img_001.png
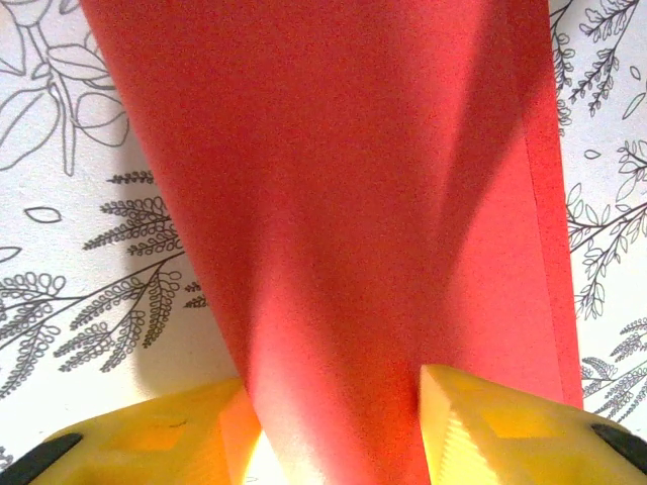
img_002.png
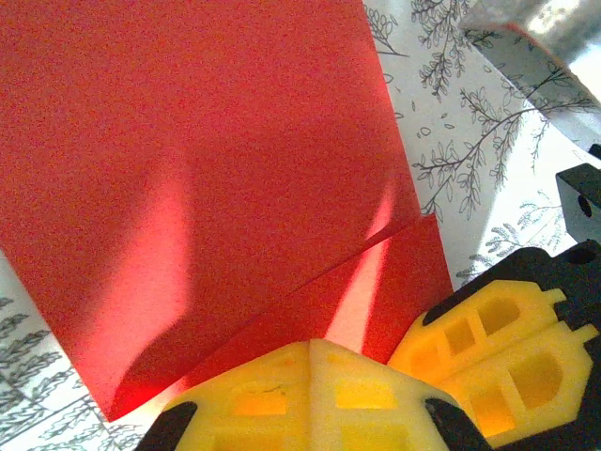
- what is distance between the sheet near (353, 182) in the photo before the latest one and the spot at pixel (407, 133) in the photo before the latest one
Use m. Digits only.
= 0.017
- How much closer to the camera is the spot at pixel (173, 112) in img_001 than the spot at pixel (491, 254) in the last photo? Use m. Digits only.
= 0.075
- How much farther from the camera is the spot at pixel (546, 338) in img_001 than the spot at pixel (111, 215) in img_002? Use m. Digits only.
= 0.044
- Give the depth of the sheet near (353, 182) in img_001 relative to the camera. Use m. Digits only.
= 0.086
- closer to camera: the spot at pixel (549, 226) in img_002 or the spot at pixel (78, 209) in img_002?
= spot at pixel (78, 209) in img_002
